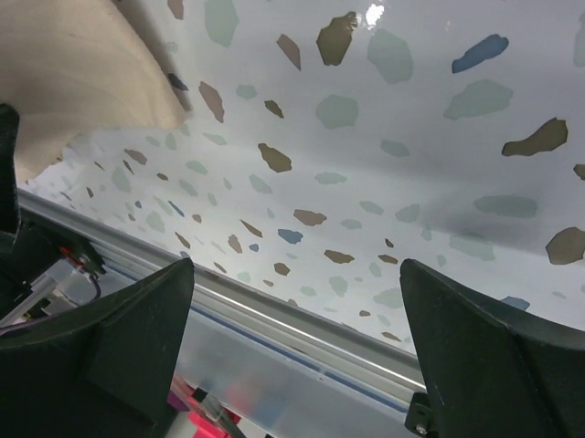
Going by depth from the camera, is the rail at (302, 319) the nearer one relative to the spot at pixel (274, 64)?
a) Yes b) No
b) No
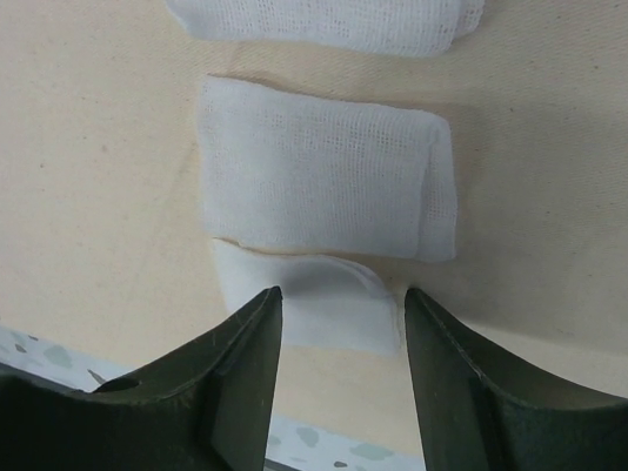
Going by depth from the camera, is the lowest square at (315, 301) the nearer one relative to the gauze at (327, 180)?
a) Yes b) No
b) No
